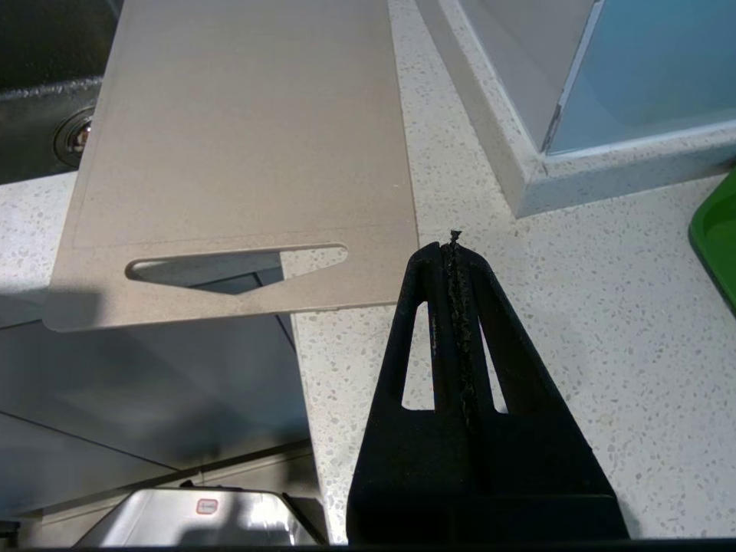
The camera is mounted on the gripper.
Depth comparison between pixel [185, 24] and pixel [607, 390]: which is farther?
Pixel [185, 24]
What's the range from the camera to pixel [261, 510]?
Roughly 803 millimetres
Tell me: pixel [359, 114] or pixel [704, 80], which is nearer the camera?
Pixel [704, 80]
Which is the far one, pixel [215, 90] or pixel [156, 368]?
Pixel [156, 368]
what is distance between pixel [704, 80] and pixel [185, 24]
Roughly 427 millimetres
